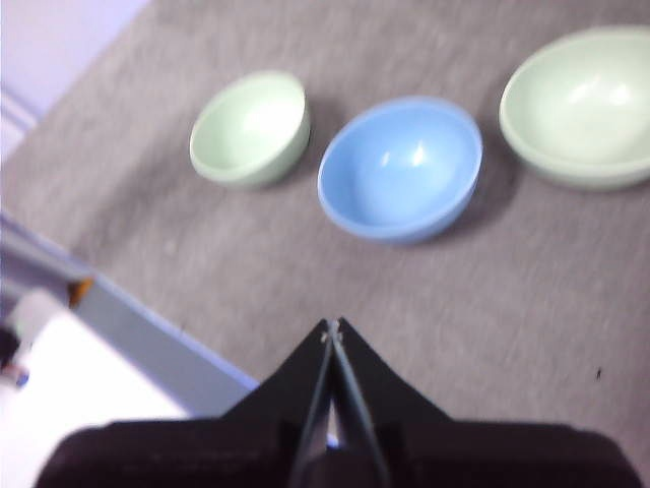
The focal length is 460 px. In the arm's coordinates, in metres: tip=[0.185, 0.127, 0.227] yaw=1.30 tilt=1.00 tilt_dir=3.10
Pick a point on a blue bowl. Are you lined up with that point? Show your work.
Blue bowl: pixel (401, 168)
Where the gripper would land if it went straight down: (442, 455)
Offset right in the picture ≈ -0.004 m
Offset up in the picture ≈ 0.247 m
Picture right, in the arm's axes = (cos(yaw), sin(yaw)) = (cos(1.30), sin(1.30)) = (0.267, 0.964)
Picture up, in the arm's axes = (-sin(yaw), cos(yaw)) = (-0.964, 0.267)
Move = offset right × picture right + offset up × picture up = -0.004 × (0.267, 0.964) + 0.247 × (-0.964, 0.267) = (-0.239, 0.062) m
New position = tip + move = (0.185, 0.127) + (-0.239, 0.062) = (-0.054, 0.189) m
Distance to move = √((-0.239)² + 0.062²) = 0.247 m
Lined up (within 0.02 m)? 0.247 ≥ 0.02, so no
